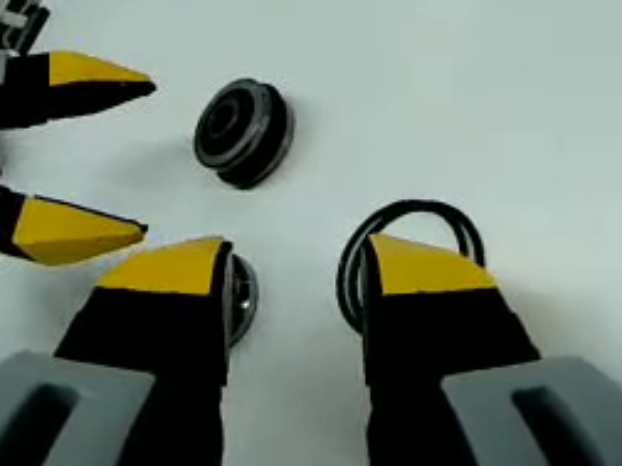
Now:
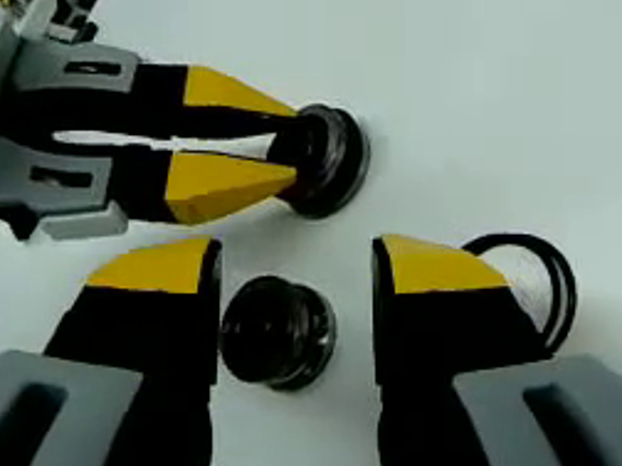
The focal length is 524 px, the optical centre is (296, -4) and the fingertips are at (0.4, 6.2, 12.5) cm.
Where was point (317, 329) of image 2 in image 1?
[240, 294]
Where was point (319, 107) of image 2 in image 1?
[247, 81]
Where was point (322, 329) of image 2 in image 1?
[244, 293]
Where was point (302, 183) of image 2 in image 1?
[226, 153]
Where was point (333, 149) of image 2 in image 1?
[256, 121]
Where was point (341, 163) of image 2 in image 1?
[264, 135]
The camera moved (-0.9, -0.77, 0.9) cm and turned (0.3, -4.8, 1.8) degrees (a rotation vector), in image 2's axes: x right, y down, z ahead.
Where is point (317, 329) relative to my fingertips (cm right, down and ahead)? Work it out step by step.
Same point in image 1: (240, 294)
Lens distortion: too large to triangulate
Depth ≈ 14.7 cm
Right of the camera ≈ 0.7 cm
Down from the camera ≈ 10.9 cm
From the fingertips = (right, down, depth) - fingertips = (0.7, 10.9, 14.7) - (0.4, 6.2, 12.5) = (0.3, 4.7, 2.2) cm
Would the fingertips close on that exact spot? no
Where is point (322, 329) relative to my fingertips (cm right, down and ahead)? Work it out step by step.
Same point in image 1: (244, 293)
Lens distortion: too large to triangulate
Depth ≈ 14.9 cm
Right of the camera ≈ 0.9 cm
Down from the camera ≈ 11.1 cm
From the fingertips = (right, down, depth) - fingertips = (0.9, 11.1, 14.9) - (0.4, 6.2, 12.5) = (0.5, 4.9, 2.4) cm
Would the fingertips close on that exact spot? no
